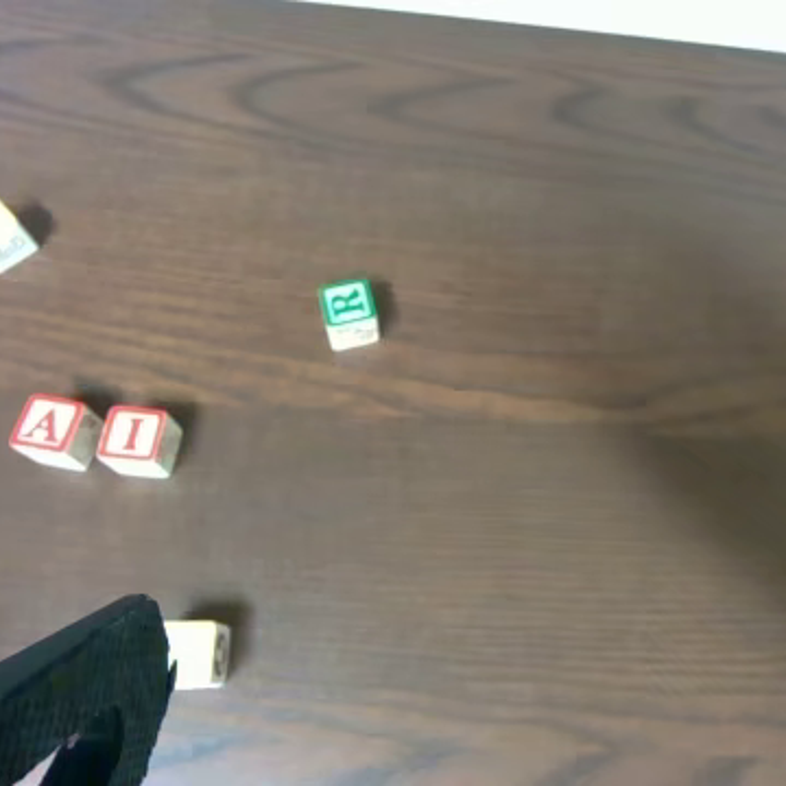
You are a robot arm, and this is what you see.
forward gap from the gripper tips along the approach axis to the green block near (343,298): 33.7cm
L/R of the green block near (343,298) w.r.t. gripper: left
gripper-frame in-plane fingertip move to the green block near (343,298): left: 9.6cm, down: 5.5cm
